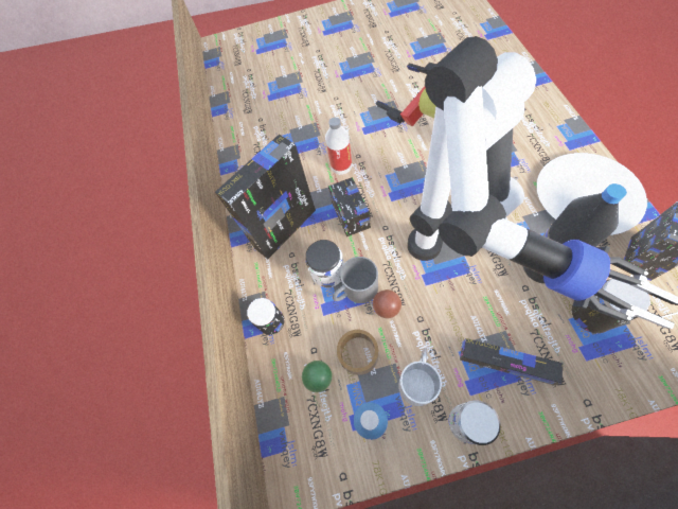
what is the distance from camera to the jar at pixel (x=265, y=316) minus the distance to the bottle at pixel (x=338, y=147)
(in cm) -16.9 cm.
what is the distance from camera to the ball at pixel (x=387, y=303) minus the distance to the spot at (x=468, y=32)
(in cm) -46.4 cm.
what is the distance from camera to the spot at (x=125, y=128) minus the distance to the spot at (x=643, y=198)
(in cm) 156.0 cm.
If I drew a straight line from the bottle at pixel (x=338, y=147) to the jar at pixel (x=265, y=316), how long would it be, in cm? 48.0 cm.
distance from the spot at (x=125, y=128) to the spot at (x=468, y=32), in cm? 225.8 cm.
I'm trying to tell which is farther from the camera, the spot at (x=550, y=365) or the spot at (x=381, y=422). The spot at (x=550, y=365).
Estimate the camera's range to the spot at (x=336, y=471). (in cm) 73.4 cm.
